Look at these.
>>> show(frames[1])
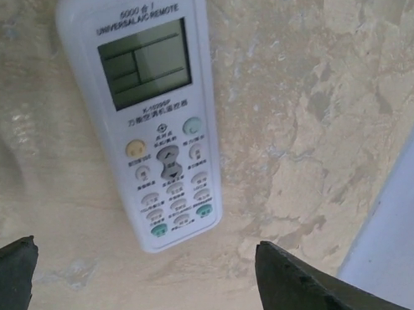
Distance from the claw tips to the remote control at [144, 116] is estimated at 5.2 centimetres.
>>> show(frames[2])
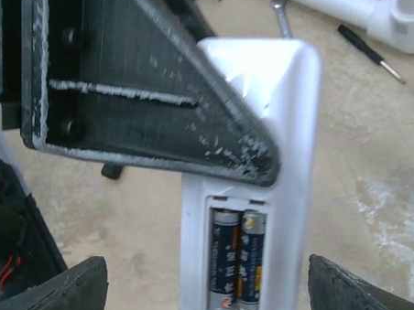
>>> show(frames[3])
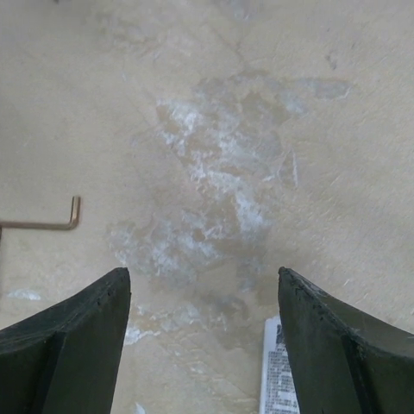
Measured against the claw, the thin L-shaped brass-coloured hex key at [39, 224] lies left.
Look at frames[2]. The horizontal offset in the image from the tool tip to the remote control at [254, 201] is 1.7 centimetres right.
